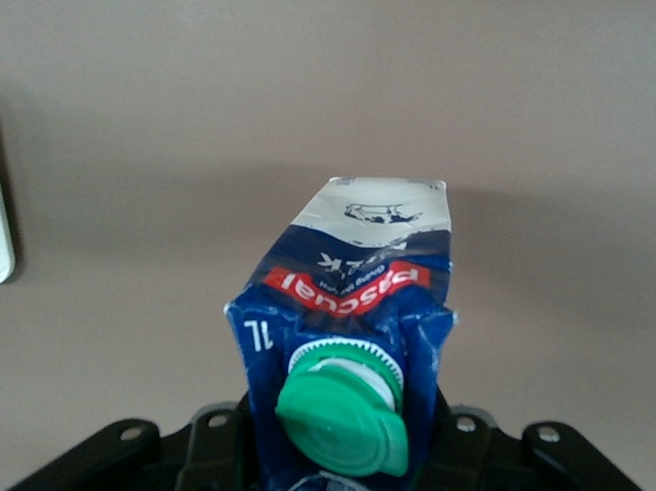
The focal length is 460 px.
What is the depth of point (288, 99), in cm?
43.6
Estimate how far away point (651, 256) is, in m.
0.467
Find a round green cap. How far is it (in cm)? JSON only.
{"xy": [344, 416], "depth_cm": 10.9}
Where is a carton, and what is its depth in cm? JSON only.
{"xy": [356, 287], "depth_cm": 13.9}
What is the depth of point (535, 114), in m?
0.430
